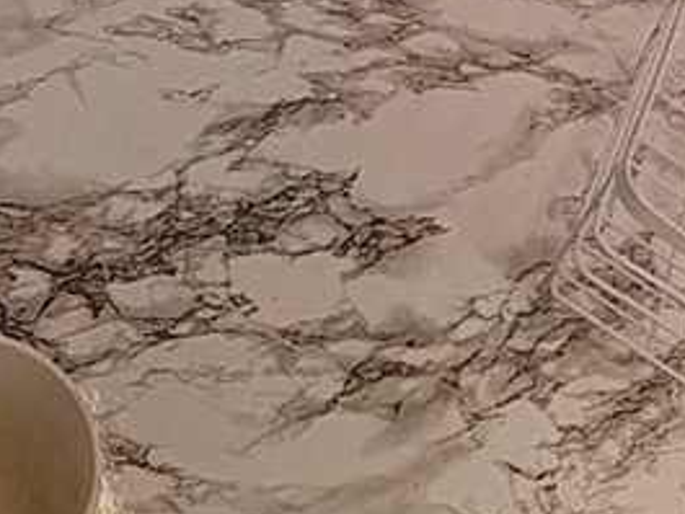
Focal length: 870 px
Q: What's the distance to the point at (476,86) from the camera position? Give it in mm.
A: About 544 mm
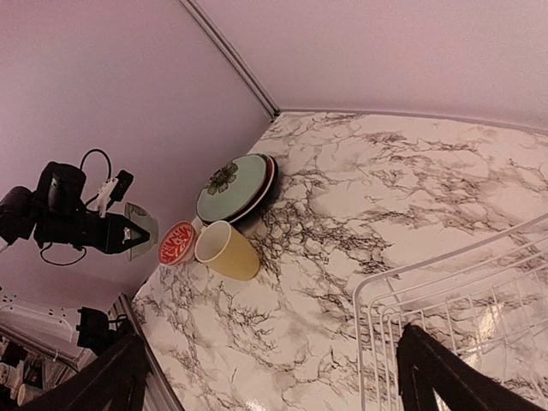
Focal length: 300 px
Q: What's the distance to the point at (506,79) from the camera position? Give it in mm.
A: About 336 mm
